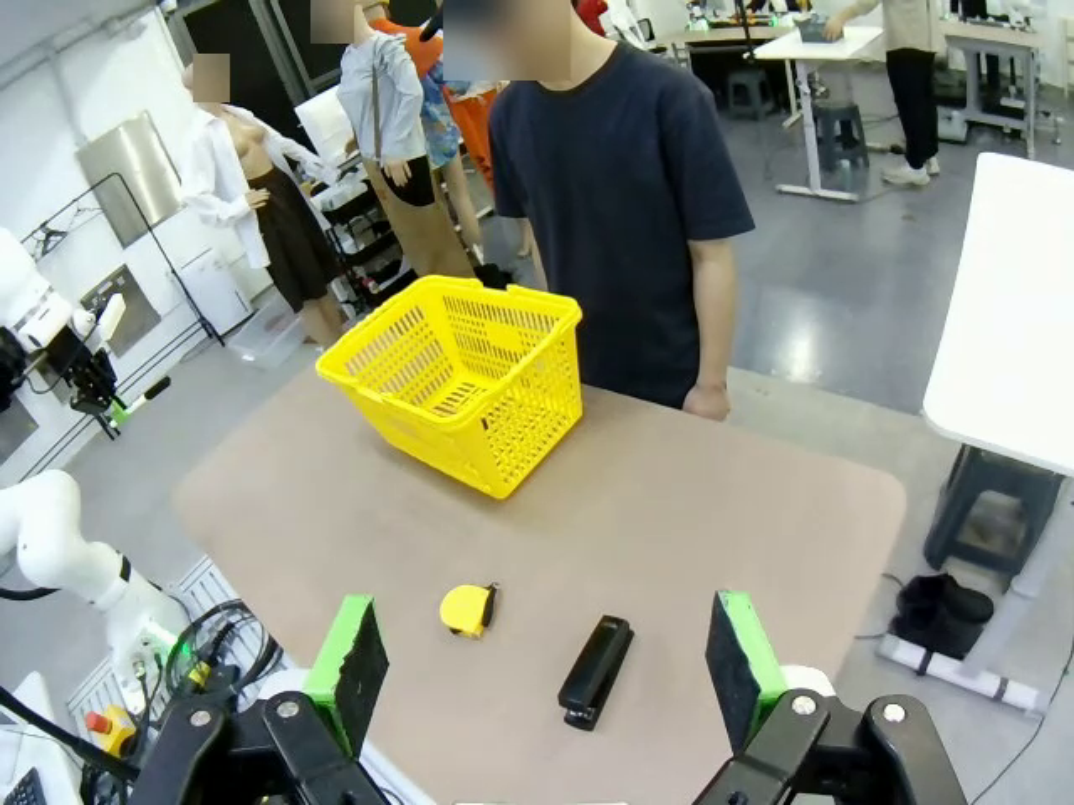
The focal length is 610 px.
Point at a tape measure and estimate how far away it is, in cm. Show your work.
Position in the image: (465, 609)
Edge pixels: (462, 634), (471, 584)
Size in the image = sqrt((471 - 462)^2 + (634 - 584)^2) = 51 px
Physical size: about 6.2 cm
Distance from the camera = focal length * physical size / size in the image = 610 * 6.2 / 51 = 74.2 cm
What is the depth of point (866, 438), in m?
1.673
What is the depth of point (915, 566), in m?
1.318
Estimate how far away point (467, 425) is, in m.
0.725
